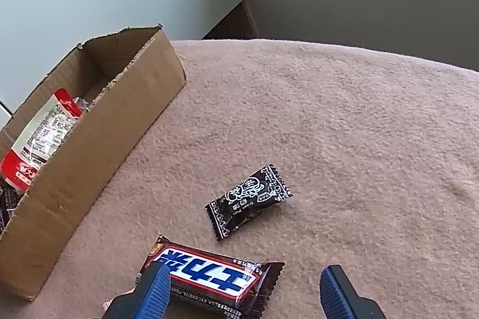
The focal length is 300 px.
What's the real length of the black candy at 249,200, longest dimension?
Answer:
50 millimetres or so.
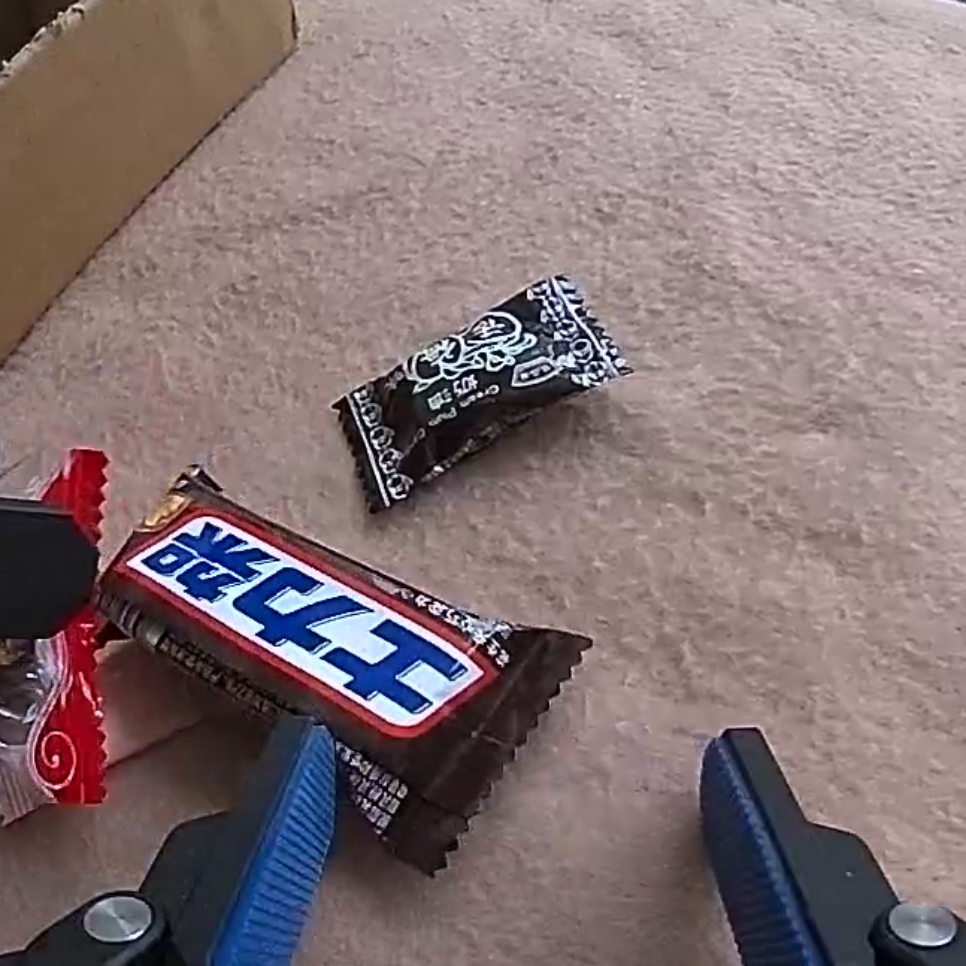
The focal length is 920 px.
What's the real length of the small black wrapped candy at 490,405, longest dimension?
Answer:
50 millimetres or so.
